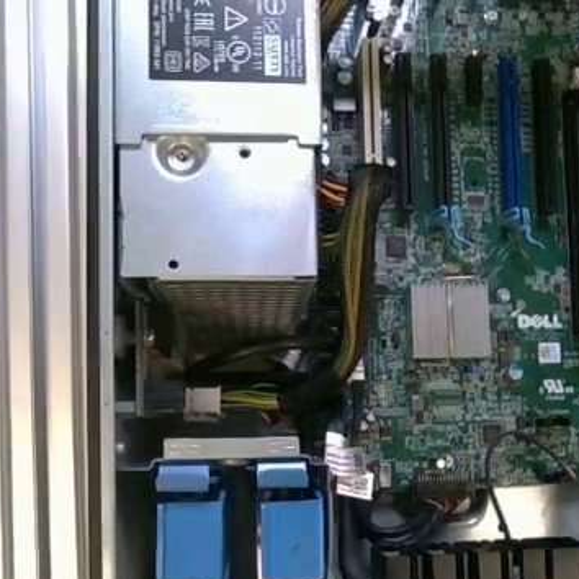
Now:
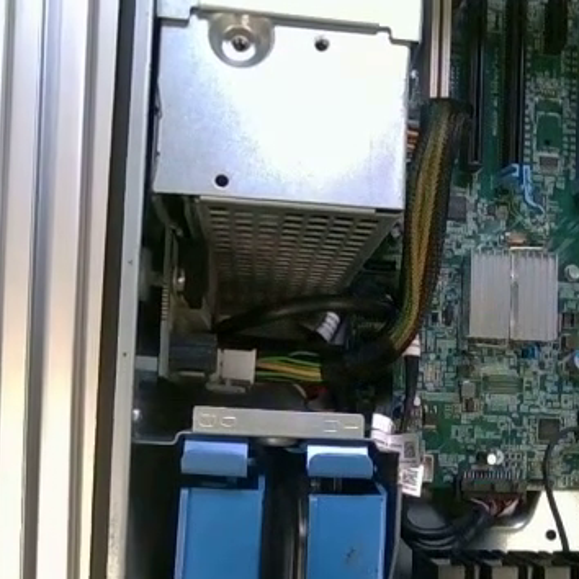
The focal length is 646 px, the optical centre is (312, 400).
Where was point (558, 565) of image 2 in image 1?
[492, 550]
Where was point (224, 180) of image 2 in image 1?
[175, 264]
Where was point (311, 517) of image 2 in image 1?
[263, 520]
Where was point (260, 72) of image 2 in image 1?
[199, 179]
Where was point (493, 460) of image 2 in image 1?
[442, 464]
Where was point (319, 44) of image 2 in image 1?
[243, 153]
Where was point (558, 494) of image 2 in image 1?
[501, 490]
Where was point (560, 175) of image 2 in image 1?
[487, 211]
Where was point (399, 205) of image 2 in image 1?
[314, 271]
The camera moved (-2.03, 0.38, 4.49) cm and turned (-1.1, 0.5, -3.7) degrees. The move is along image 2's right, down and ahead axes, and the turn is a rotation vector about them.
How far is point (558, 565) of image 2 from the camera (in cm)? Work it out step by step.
Same point in image 1: (492, 550)
Lens distortion: small
With the camera's turn undone = (492, 550) rotated by (1.1, -0.5, 3.7) degrees = (476, 548)
Parallax in x = 476 - 558 = -82 px
Pixels from centre = 476 - 312 = 164 px
Depth = (focal length * move right - pixels from centre * move ahead) / parallax = (646 * (-2.03) - 164 * 4.49) / (-82) = (-1311.38 - 736.36) / (-82) = -2047.74 / (-82) = 25.0 cm
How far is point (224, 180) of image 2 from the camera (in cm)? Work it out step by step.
Same point in image 1: (175, 264)
Lens distortion: small
With the camera's turn undone = (175, 264) rotated by (1.1, -0.5, 3.7) degrees = (178, 242)
Parallax in y = 242 - 180 = 62 px
Pixels from centre = 242 - 400 = -158 px
Depth = (focal length * move down - pixels from centre * move ahead) / parallax = (646 * 0.38 - (-158) * 4.49) / 62 = (245.48 - (-709.42)) / 62 = 954.9 / 62 = 15.4 cm
